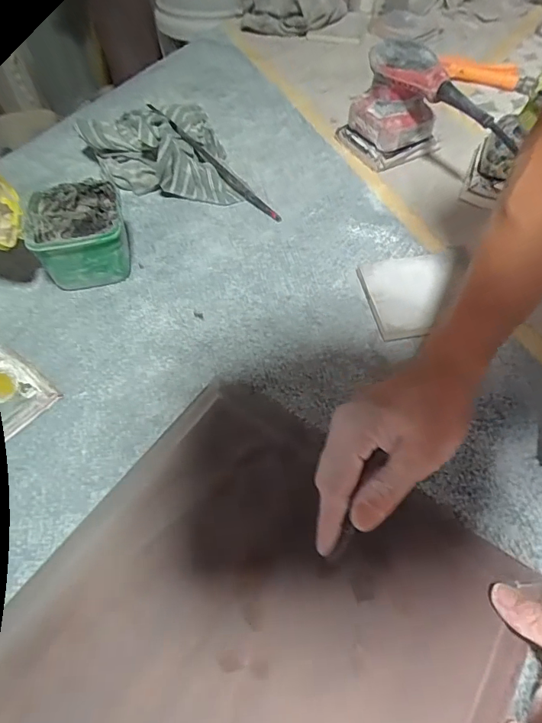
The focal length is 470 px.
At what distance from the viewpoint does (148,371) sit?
455 mm

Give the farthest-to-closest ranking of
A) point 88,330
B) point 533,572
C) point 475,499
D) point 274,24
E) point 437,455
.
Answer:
point 274,24 > point 88,330 > point 475,499 > point 533,572 > point 437,455

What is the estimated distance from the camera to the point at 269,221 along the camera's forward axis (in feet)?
1.912

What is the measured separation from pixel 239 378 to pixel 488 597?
26.3 centimetres

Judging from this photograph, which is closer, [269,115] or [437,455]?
[437,455]

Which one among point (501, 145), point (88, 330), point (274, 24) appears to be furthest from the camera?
point (274, 24)

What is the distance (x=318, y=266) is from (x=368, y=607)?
1.156ft

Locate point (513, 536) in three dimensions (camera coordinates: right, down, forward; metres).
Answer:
(0.186, 0.134, 0.358)

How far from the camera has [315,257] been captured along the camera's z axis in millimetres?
544

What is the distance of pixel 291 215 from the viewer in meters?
0.583

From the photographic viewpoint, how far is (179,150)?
0.594 metres

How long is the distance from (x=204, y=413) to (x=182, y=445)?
3.5 centimetres

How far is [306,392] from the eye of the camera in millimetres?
437

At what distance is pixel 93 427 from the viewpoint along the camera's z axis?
0.419 metres

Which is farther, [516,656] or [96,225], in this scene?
[96,225]

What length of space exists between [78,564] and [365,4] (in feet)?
3.428

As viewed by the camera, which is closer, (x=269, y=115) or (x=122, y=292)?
(x=122, y=292)

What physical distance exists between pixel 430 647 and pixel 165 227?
0.506m

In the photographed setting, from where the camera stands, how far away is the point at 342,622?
315 millimetres

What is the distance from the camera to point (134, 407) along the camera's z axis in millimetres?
431

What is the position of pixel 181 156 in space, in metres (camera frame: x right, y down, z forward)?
(-0.114, -0.261, 0.595)

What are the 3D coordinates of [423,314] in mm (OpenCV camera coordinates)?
(154, -48, 474)

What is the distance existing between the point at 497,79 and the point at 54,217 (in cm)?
72.4
